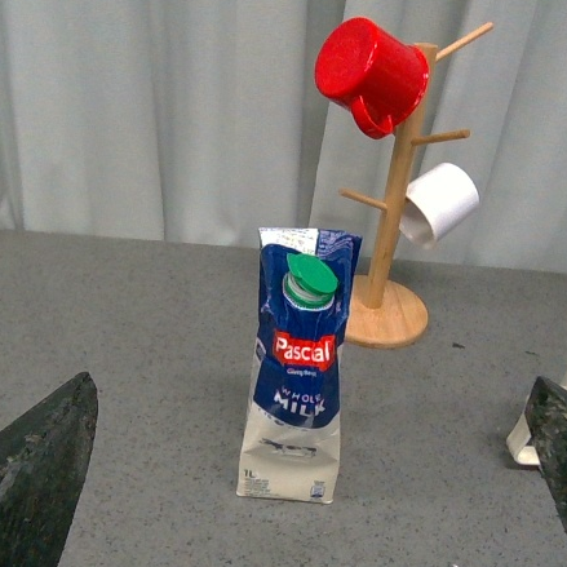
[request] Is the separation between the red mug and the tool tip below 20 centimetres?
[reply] No
